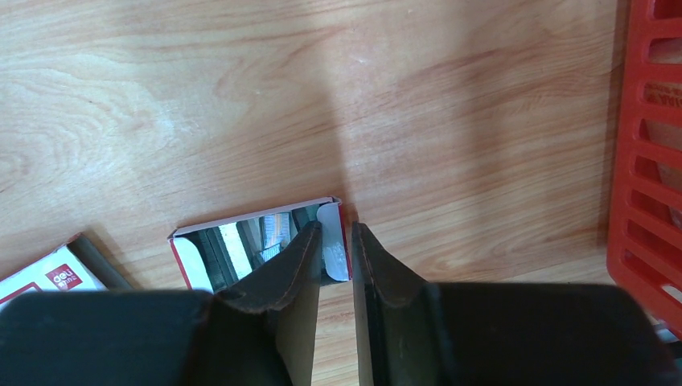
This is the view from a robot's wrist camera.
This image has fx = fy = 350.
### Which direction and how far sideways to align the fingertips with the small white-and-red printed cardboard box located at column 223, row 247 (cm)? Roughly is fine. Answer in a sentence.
My estimate is 4 centimeters to the left.

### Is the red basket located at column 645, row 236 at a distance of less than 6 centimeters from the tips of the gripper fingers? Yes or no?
No

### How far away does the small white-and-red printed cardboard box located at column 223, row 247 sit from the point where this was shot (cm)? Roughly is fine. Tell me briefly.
Maybe 15 centimeters.

